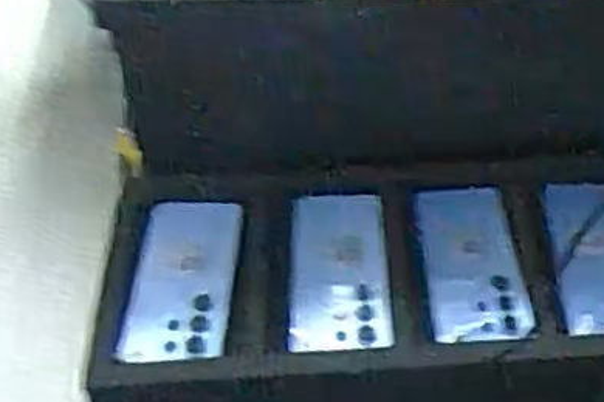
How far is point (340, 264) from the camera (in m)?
0.813
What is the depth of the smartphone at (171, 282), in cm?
80.3
